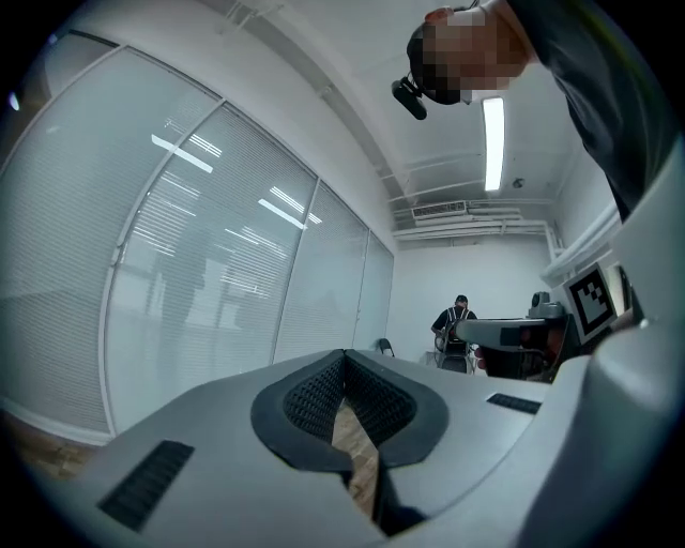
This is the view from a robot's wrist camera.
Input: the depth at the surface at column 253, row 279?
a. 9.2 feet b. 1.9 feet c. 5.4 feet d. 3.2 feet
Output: d
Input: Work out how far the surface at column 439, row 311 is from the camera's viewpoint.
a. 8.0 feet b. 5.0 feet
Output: a
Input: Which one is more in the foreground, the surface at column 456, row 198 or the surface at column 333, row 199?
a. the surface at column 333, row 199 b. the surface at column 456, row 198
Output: a
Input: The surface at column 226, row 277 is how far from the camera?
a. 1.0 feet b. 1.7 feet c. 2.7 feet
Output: c
